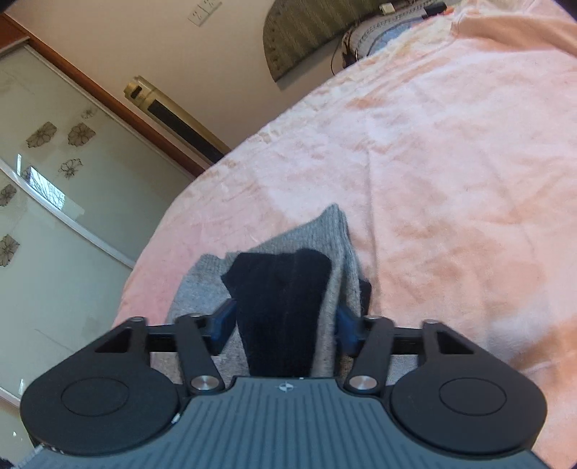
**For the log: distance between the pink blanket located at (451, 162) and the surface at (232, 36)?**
approx 125.2 cm

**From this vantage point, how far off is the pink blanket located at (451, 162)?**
Approximately 16.4 cm.

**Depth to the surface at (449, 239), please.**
13.8 cm.

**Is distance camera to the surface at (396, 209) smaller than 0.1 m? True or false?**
false

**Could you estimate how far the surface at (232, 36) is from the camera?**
It's roughly 96.4 cm from the lens.

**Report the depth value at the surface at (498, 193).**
Roughly 12.4 cm.

